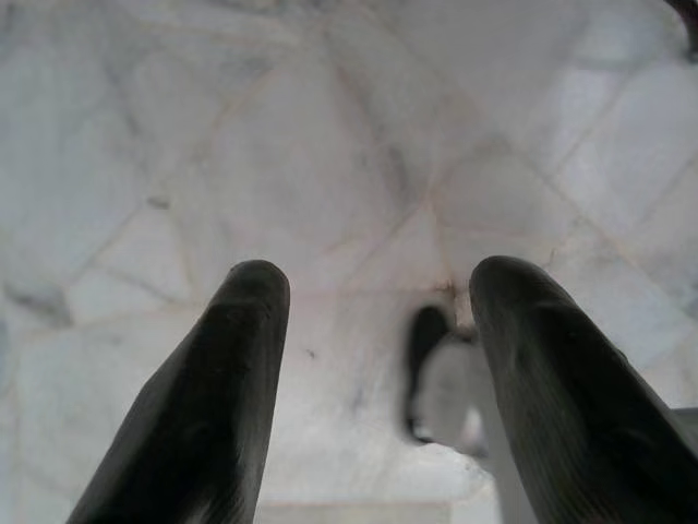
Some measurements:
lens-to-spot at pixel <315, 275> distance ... 26 inches
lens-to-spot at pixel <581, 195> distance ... 26 inches
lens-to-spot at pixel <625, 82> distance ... 26 inches
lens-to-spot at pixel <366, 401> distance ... 26 inches
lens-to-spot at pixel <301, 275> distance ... 26 inches
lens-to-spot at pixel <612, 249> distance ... 26 inches
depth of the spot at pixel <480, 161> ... 26 inches
